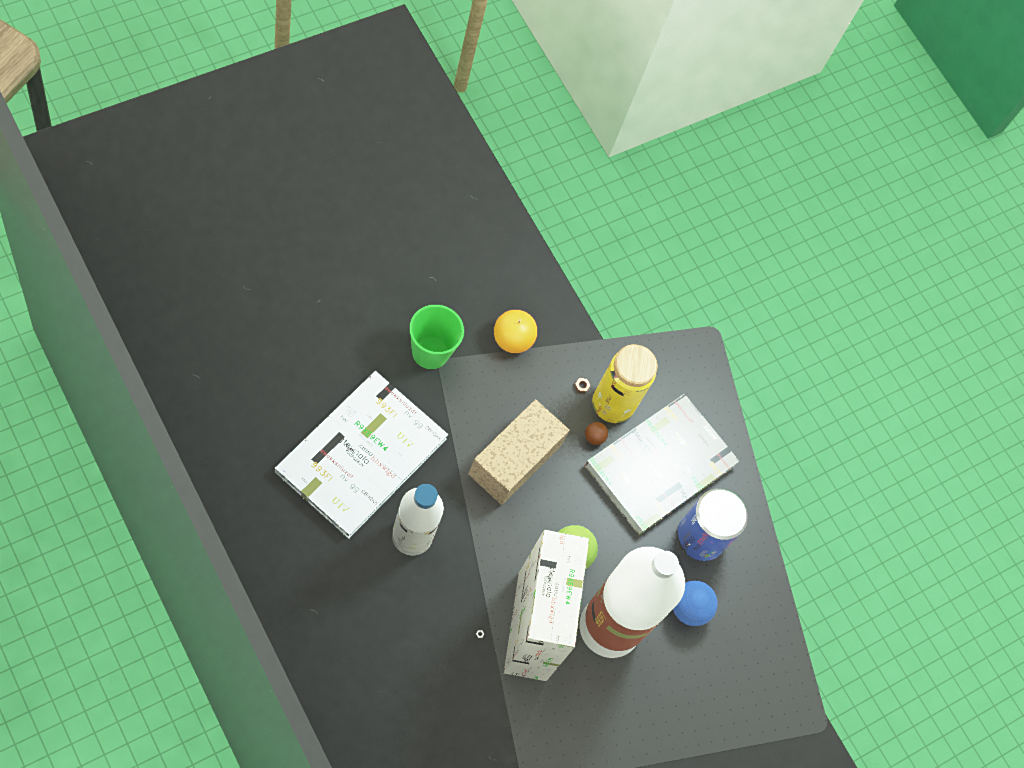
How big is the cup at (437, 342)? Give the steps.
Actual size ≈ 9.1 cm
Edge pixels: (437, 305), (437, 368)
Size in pixels = 368 - 305 = 63 px
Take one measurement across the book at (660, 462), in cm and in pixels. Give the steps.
Actual size ≈ 12.9 cm
Edge pixels: (635, 427), (687, 499)
Size in pixels = √((687 - 635)² + (499 - 427)²) = 89 px
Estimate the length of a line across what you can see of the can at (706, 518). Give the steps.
Actual size ≈ 7.0 cm
Edge pixels: (693, 506), (730, 542)
Size in pixels = √((730 - 693)² + (542 - 506)²) = 52 px
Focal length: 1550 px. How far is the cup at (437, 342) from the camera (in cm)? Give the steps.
Depth = focal length · actual size / size in pixels = 1550 · 9.1 / 63 = 223.9 cm
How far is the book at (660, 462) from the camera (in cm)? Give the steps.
Depth = focal length · actual size / size in pixels = 1550 · 12.9 / 89 = 224.7 cm
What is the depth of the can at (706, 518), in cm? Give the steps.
Depth = focal length · actual size / size in pixels = 1550 · 7.0 / 52 = 208.7 cm
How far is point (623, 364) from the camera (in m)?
2.15
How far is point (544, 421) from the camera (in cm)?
219.4
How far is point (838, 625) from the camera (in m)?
2.91
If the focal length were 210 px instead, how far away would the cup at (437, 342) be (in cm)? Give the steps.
Depth = focal length · actual size / size in pixels = 210 · 9.1 / 63 = 30.3 cm
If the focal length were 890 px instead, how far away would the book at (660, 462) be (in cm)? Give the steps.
Depth = focal length · actual size / size in pixels = 890 · 12.9 / 89 = 129.0 cm
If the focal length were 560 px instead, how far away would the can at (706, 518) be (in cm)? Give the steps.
Depth = focal length · actual size / size in pixels = 560 · 7.0 / 52 = 75.4 cm
